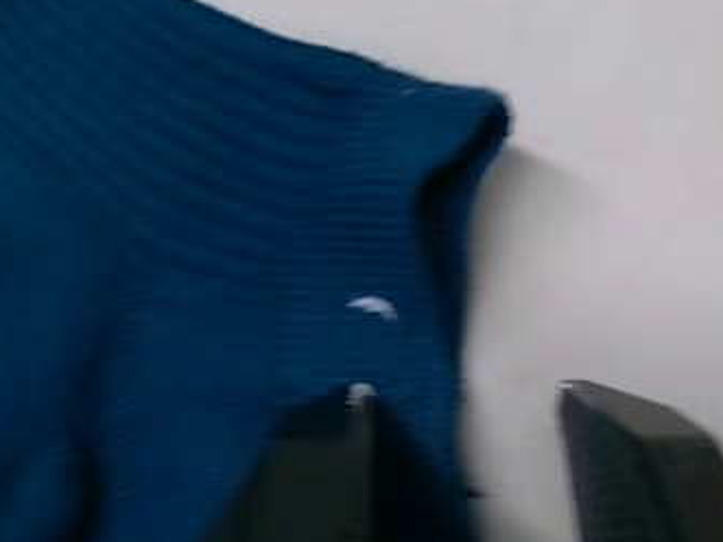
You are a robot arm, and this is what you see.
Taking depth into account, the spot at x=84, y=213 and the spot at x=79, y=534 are 0.043 metres apart.
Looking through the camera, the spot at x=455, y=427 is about 0.099 metres away.
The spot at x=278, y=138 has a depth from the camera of 0.113 metres.
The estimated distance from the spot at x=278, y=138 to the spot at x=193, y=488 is 0.045 metres.
